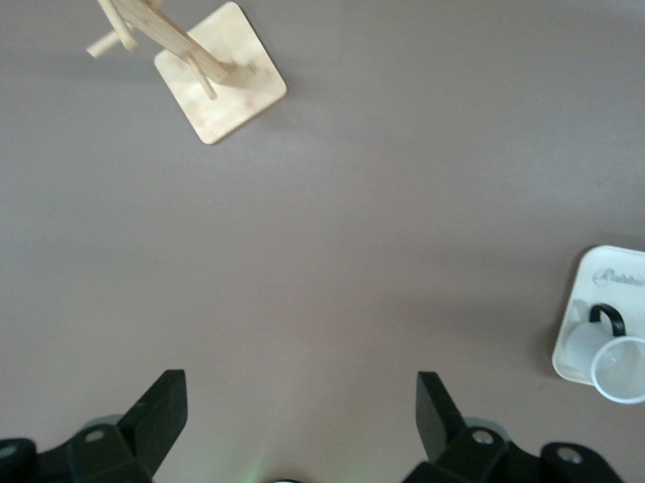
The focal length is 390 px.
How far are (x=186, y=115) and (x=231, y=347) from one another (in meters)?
0.397

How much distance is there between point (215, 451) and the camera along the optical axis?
0.716 m

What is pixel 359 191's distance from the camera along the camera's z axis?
621 millimetres

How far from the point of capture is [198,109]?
62.2cm

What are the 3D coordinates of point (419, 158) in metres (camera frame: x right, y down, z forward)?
(0.146, -0.135, 0.604)

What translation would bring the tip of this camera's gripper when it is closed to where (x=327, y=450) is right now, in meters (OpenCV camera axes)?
(0.013, 0.303, 0.527)

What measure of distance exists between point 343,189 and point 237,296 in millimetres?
255

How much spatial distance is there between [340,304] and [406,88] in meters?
0.357

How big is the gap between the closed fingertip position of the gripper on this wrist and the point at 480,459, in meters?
0.085

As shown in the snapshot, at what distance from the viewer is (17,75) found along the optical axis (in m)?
0.652

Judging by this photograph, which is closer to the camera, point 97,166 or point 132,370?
point 97,166

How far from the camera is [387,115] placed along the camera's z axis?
0.600 m

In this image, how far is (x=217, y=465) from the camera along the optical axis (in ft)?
2.362

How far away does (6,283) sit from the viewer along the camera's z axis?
71.1cm

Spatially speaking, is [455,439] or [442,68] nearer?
[455,439]

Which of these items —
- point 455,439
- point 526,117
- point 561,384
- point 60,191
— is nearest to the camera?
point 455,439

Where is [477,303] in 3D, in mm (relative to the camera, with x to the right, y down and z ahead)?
(244, 93, 627)

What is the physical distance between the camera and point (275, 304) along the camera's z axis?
663 millimetres

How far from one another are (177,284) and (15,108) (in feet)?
1.334

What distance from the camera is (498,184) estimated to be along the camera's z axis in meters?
0.598

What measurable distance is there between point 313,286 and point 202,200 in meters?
0.235

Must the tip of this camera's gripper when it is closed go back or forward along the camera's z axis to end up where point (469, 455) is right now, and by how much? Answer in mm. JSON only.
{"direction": "back", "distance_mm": 67}

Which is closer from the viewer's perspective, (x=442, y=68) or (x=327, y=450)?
(x=442, y=68)

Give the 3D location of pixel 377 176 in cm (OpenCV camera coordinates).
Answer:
(8.1, -10.9, 61.5)

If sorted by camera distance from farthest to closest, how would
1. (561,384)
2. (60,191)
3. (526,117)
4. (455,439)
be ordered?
(60,191), (561,384), (526,117), (455,439)

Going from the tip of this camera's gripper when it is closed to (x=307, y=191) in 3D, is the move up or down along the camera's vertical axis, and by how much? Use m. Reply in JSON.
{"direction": "up", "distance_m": 0.149}

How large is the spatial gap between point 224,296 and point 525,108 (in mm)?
563
